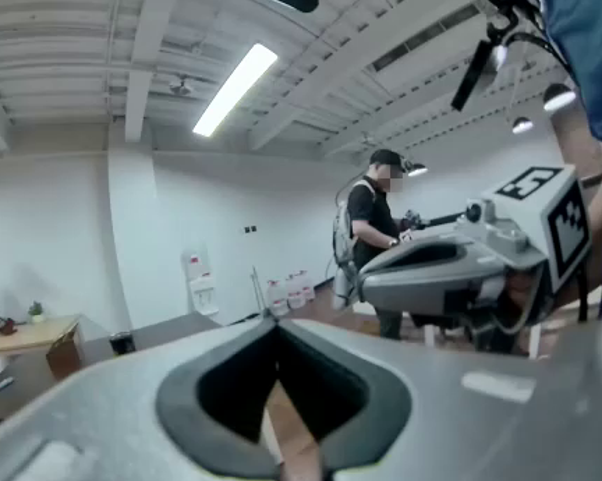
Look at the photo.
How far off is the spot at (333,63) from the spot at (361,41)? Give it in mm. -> 355 mm
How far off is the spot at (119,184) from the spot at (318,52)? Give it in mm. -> 2344 mm
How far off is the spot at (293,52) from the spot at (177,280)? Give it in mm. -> 2471 mm
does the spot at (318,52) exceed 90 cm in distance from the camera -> yes
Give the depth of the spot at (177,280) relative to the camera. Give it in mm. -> 1669 mm
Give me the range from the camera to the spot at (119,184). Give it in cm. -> 137 cm
